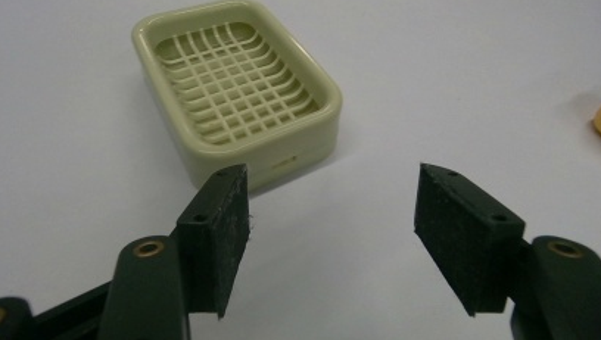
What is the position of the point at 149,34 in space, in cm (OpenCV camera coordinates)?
(-9.0, -8.1, 18.7)

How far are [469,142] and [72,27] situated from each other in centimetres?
28.8

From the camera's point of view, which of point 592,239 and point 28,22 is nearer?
point 592,239

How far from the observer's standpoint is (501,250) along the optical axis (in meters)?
0.068

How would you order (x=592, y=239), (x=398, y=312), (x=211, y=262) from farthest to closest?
(x=592, y=239) > (x=398, y=312) > (x=211, y=262)

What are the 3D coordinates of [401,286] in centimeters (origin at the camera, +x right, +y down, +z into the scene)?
(4.5, 5.2, 14.1)

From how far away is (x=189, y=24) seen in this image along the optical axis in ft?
0.655

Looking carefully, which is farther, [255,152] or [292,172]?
[292,172]

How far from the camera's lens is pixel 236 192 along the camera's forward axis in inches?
3.44

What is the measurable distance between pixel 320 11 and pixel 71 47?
191mm

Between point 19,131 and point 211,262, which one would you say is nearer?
point 211,262

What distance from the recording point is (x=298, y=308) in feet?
0.435

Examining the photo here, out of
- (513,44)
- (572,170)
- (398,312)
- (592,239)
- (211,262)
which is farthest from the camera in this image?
(513,44)

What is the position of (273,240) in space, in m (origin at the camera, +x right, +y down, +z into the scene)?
(-0.013, 0.033, 0.149)

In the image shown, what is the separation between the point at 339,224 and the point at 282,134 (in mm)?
52

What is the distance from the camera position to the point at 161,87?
6.21 inches

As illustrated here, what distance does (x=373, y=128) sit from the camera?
19.6 cm

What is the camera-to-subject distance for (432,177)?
0.089 meters

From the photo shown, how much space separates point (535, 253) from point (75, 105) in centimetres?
22.6

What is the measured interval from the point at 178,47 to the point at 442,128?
0.174 meters

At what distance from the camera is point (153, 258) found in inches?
2.46

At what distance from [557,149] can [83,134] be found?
28.3 cm

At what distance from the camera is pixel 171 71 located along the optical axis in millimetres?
185
